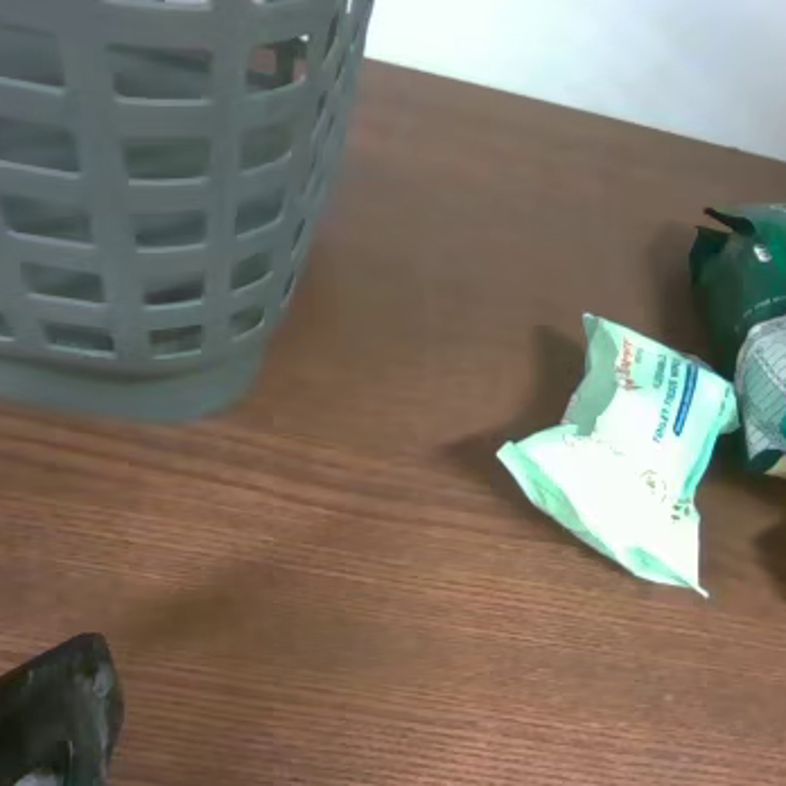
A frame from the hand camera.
What's the planar correction from the current tool axis to the basket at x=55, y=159? Answer: 11.3 centimeters left, 5.0 centimeters up
remaining end effector advance to the basket? Answer: roughly 12.7 centimeters
